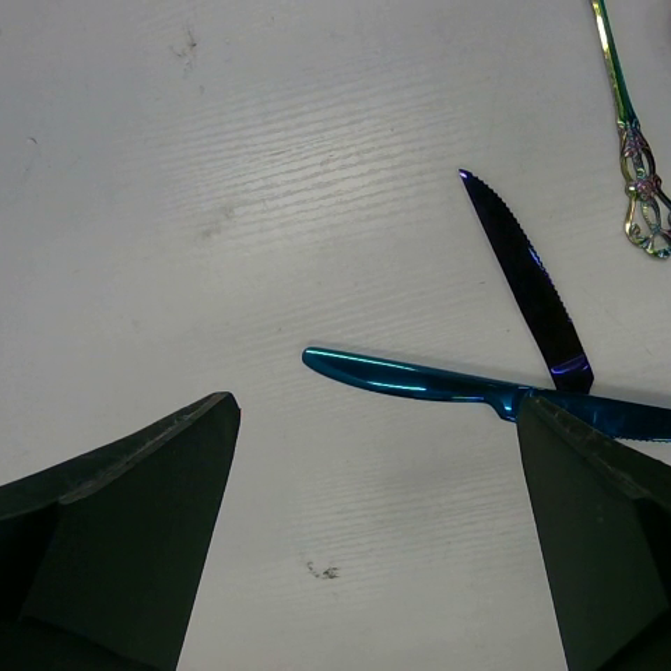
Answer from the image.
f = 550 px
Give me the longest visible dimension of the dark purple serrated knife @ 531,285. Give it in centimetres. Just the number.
11.0
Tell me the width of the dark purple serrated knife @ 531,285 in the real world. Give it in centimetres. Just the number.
1.8
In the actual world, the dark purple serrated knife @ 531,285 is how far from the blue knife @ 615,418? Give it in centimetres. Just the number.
7.5
